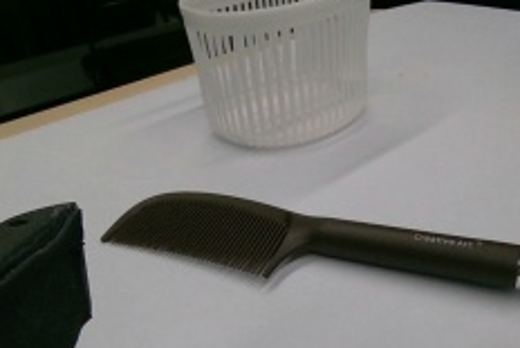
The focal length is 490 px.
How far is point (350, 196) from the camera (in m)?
0.285
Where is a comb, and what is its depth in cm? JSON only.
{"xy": [240, 234], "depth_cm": 24.8}
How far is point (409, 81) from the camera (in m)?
0.436
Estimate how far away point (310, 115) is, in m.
0.332
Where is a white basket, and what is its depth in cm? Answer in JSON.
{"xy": [276, 25], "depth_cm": 28.5}
